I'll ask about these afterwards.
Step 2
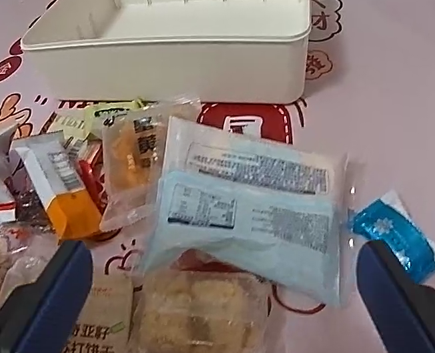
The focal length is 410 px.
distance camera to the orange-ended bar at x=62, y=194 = 32.5 cm
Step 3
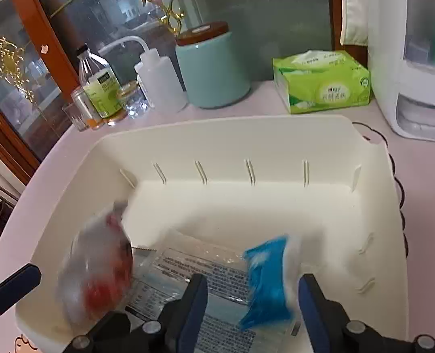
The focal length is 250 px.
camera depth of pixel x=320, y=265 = 19.3 cm
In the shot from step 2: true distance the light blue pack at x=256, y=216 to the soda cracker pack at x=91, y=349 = 15.0 cm
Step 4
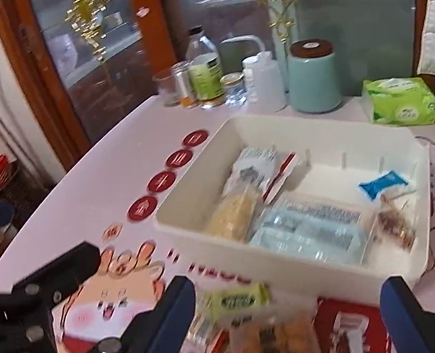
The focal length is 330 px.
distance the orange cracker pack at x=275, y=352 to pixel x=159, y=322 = 22.7 cm
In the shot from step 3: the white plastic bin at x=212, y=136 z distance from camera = 24.5 cm
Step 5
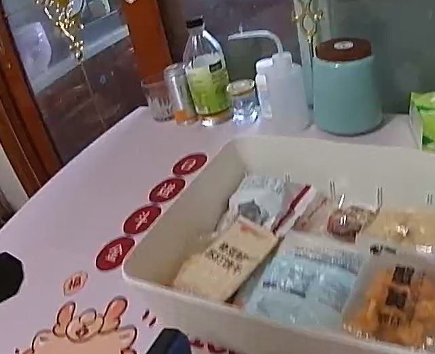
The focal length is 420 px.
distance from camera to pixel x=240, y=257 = 41.3 cm
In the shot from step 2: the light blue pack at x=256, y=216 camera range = 27.2 cm
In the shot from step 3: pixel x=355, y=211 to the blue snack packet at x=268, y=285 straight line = 12.6 cm
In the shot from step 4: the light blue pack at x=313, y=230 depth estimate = 37.5 cm
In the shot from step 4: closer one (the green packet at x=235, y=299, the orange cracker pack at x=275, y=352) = the orange cracker pack
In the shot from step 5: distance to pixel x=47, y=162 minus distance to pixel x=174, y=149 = 68.2 cm
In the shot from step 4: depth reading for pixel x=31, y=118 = 140.5 cm
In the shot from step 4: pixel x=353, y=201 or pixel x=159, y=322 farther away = pixel x=353, y=201
